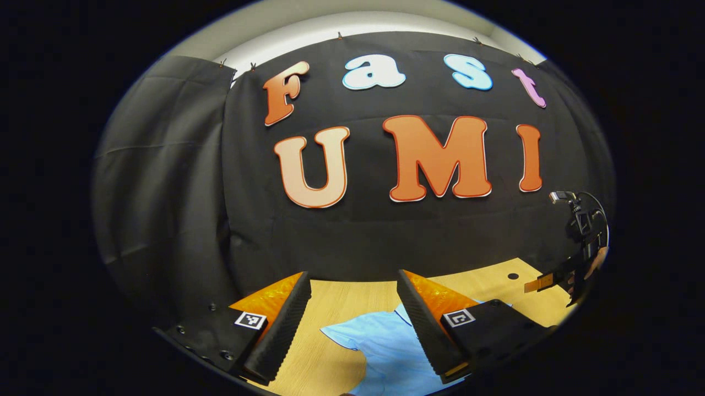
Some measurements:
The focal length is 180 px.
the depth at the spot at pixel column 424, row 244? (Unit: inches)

22.2

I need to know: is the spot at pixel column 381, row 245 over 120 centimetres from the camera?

no

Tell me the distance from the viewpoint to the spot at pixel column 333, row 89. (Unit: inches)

22.0

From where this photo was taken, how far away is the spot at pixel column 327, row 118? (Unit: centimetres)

57.6

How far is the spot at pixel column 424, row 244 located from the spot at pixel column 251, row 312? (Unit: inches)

23.3

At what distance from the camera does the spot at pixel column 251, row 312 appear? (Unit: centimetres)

7.3

